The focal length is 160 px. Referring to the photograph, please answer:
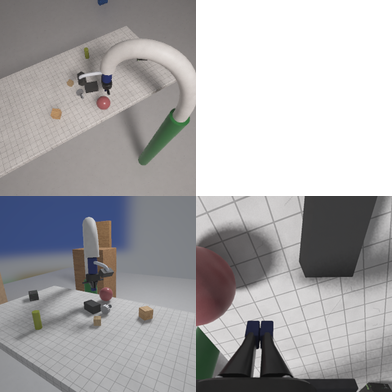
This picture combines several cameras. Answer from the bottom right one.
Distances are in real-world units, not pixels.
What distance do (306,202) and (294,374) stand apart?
0.879 ft

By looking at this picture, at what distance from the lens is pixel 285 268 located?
0.165 m

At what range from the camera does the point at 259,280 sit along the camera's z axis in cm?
16.9

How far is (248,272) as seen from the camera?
0.530 ft

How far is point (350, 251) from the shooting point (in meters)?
0.127

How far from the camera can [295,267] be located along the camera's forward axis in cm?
16.6

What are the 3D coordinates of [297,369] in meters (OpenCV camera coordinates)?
(0.006, 0.131, 0.277)

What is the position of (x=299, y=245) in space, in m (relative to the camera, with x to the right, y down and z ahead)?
(0.005, -0.047, 0.154)

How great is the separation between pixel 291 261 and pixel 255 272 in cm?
4.0

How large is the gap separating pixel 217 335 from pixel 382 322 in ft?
0.748

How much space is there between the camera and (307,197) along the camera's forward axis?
0.397 feet

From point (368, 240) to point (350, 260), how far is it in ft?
0.155

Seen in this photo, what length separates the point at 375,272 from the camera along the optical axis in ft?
0.602

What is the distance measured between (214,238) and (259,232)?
0.136 feet

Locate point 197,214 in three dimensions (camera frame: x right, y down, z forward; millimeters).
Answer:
(-81, -67, 125)

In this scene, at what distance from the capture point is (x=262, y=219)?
0.136 metres

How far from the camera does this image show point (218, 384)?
0.069 metres
